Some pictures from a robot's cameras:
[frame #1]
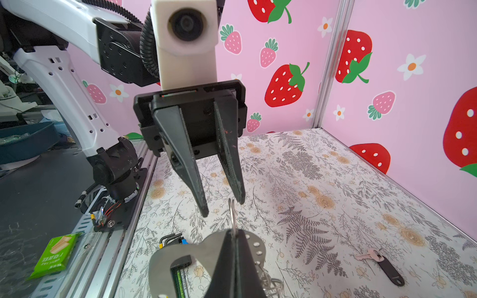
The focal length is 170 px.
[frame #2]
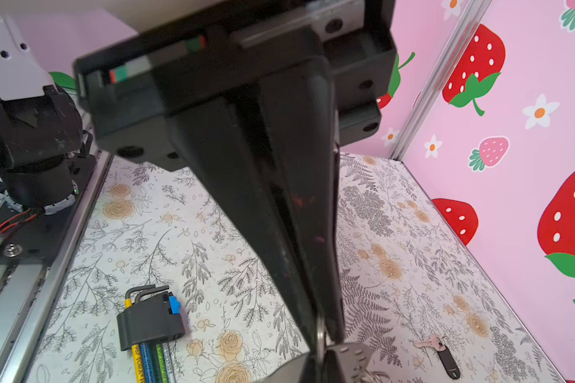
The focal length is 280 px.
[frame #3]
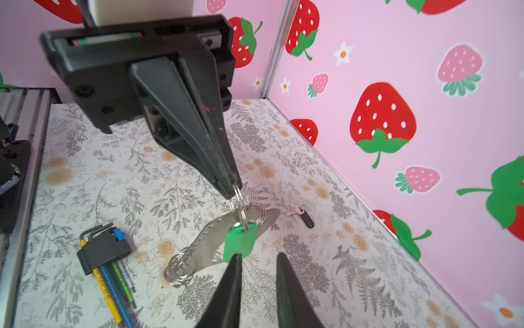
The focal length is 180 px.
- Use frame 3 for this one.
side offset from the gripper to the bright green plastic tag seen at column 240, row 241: left: 1 cm
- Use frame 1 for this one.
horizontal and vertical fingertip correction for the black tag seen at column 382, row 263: right: 28 cm and down: 24 cm
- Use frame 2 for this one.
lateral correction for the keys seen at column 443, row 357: right
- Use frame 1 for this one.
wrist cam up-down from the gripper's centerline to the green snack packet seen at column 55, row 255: down: 23 cm
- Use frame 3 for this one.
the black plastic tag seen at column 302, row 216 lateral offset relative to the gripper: right: 11 cm
